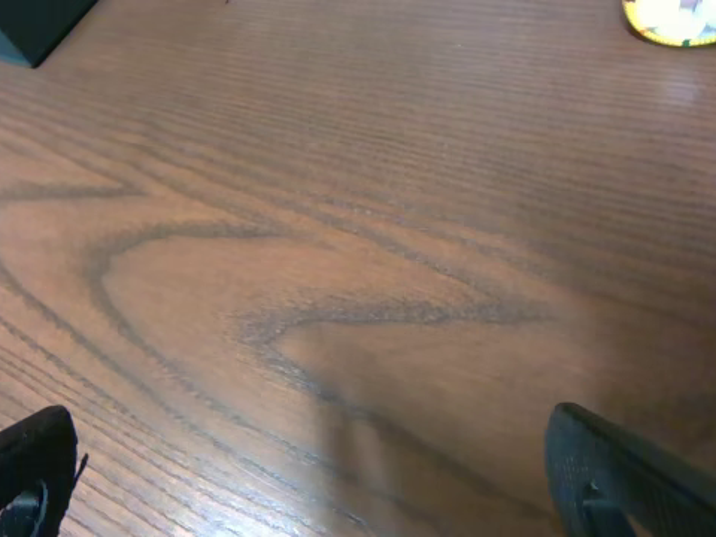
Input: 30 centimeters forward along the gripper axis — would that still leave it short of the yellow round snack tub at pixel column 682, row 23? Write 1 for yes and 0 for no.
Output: 0
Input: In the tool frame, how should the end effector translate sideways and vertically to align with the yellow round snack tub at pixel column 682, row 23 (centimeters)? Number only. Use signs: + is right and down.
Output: (+15.6, -8.0)
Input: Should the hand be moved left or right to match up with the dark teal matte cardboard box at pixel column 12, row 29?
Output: left
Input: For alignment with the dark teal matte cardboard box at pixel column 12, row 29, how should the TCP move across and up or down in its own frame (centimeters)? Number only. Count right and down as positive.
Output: (-18.3, -8.2)
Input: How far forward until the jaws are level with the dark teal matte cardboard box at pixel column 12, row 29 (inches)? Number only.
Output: 10.2
